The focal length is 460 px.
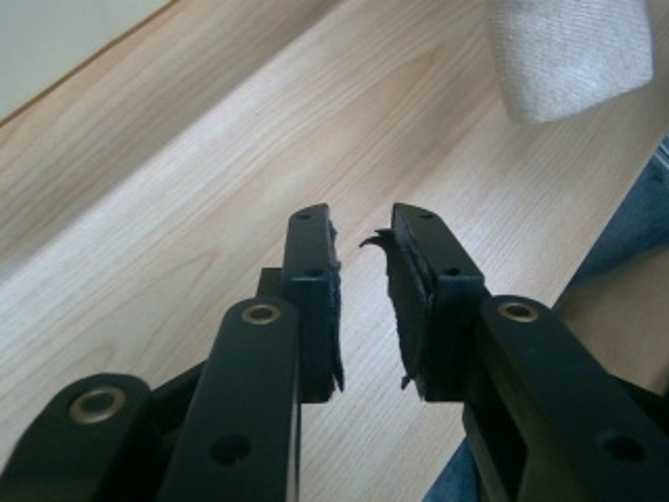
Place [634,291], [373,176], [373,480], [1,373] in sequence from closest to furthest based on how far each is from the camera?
[1,373]
[373,480]
[373,176]
[634,291]

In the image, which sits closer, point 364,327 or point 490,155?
point 364,327

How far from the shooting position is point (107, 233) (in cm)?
16.5

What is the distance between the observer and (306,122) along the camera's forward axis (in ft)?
0.64

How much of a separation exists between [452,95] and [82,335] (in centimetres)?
18.8

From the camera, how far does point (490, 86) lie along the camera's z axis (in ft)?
0.74

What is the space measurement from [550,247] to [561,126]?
6.5 cm

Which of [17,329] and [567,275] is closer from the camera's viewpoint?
[17,329]

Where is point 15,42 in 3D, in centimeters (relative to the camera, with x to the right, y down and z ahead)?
(-9.7, -6.4, 13.6)

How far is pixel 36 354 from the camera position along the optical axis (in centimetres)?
15.2

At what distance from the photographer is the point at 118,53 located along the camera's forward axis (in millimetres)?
179

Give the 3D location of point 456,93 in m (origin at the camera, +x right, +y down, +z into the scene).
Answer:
(0.059, -0.076, 0.219)

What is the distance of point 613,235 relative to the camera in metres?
0.30

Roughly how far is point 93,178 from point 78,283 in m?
0.04

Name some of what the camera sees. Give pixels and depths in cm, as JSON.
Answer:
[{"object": "sock", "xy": [569, 53], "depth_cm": 14.0}]

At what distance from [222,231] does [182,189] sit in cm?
2.2

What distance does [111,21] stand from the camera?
165 millimetres

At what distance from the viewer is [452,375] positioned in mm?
78
